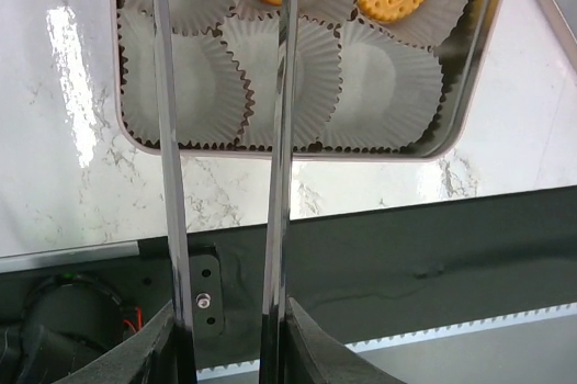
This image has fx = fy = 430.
**Question:** What depth would a depth sensor at the camera report for the orange cookie at (396, 9)?
(A) 4.2 inches
(B) 9.1 inches
**Answer:** (B)

**Question:** Figure out the distance from the fingertips to the tray at (462, 53).
(A) 7.7 inches
(B) 11.5 inches
(C) 17.2 inches
**Answer:** (A)

**Question:** Quick one: lateral offset from the jaws to the orange cookie at (396, 9)?
(A) 3.5 inches to the left
(B) 3.5 inches to the right
**Answer:** (B)

